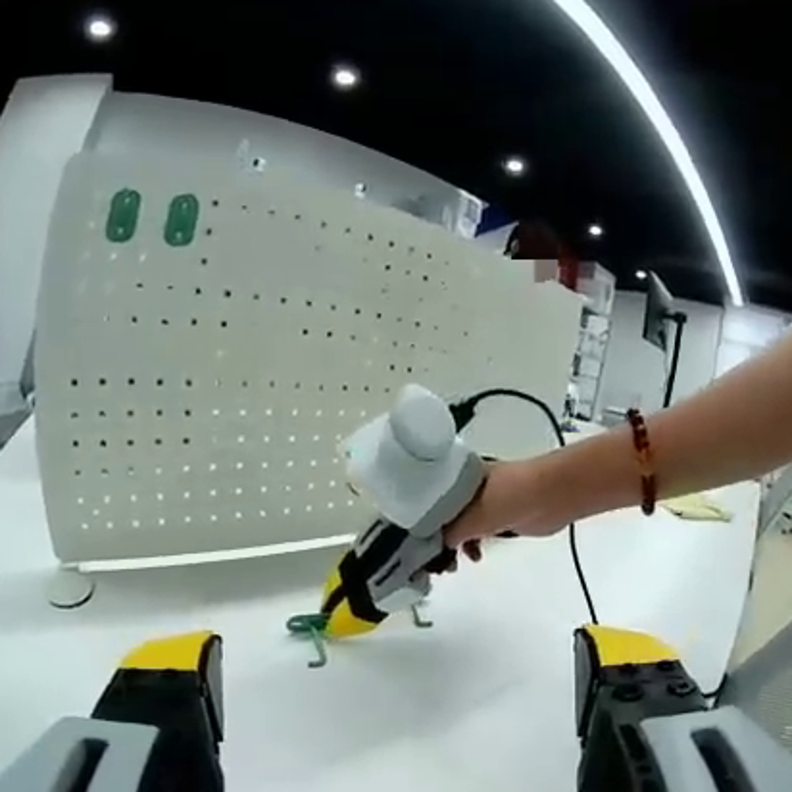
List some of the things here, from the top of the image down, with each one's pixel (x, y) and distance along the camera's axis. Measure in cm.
1. black monitor: [660, 310], 180.3 cm
2. white pegboard: [208, 345], 31.2 cm
3. beaded bracelet: [643, 448], 20.0 cm
4. yellow object: [691, 506], 78.1 cm
5. yellow object: [343, 623], 28.1 cm
6. green metal hook: [310, 627], 30.1 cm

